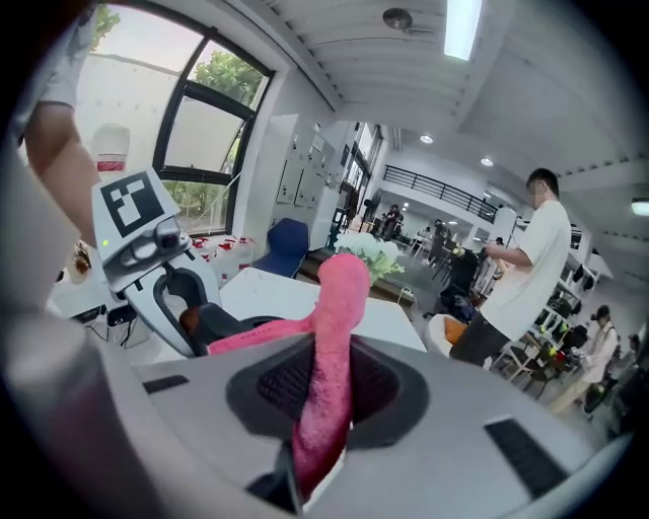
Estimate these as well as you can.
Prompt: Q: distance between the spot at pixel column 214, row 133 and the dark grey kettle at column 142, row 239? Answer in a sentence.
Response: I can't answer that: there isn't a dark grey kettle in the photo.

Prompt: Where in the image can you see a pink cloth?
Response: column 332, row 355

